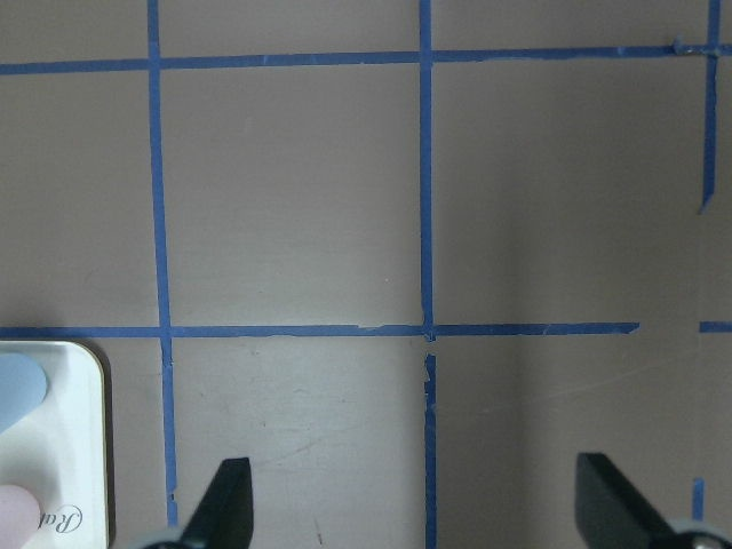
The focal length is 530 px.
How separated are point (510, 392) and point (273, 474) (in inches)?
9.14

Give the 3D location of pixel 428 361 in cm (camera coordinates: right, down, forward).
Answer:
(5.4, 7.8, 48.4)

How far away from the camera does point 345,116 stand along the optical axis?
47.2 centimetres

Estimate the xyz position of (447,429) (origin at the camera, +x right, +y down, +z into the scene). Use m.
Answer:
(0.072, 0.140, 0.487)

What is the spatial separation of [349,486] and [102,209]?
13.50 inches

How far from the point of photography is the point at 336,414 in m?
0.491

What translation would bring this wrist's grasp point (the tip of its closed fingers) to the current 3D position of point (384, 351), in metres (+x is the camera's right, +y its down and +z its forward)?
(0.002, 0.011, 0.325)

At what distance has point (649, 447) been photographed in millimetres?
480

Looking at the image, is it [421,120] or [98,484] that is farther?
[98,484]

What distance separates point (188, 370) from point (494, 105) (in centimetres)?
36.7

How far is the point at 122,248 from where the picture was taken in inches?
19.24

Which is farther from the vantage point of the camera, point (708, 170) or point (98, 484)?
point (98, 484)

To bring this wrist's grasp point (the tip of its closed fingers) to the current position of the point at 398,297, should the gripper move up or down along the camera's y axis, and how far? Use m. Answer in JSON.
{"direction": "up", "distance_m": 0.038}

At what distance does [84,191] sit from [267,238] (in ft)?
0.572

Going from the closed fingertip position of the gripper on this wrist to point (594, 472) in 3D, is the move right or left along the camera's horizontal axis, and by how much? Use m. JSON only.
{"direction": "right", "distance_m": 0.044}

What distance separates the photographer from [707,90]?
0.458m

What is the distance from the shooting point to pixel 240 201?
48.2 centimetres

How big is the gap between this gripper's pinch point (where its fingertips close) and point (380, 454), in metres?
0.348

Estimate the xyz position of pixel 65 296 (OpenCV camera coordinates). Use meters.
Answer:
(-0.283, 0.019, 0.494)

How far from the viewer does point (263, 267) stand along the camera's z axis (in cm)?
48.5

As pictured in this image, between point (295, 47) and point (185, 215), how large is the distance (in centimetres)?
18.0

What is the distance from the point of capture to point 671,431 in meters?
0.479

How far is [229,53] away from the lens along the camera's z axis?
473mm

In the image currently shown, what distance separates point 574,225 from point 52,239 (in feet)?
1.564
